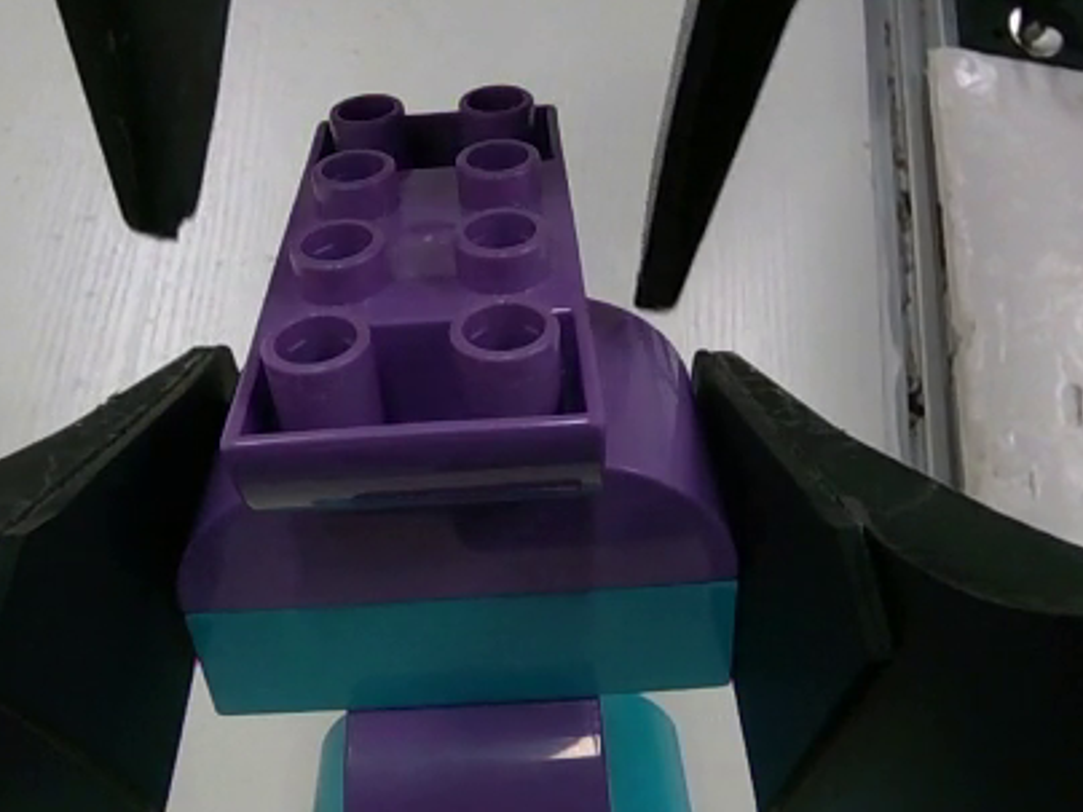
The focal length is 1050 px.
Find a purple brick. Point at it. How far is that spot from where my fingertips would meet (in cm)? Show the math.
Where the fingertips would meet: at (459, 373), depth ≈ 14.9 cm
Purple brick: at (478, 794), depth ≈ 11.5 cm
Forward = object depth − fingertip depth = 11.5 − 14.9 = -3.4 cm
Right of the fingertips ≈ 0.3 cm
Down from the fingertips ≈ 4.3 cm
Straight-line distance = √(forward² + right² + down²) = √((-3.4)² + 0.3² + 4.3²) = 5.5 cm
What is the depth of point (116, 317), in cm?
39.1
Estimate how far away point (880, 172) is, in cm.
48.3
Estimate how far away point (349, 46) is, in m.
0.450
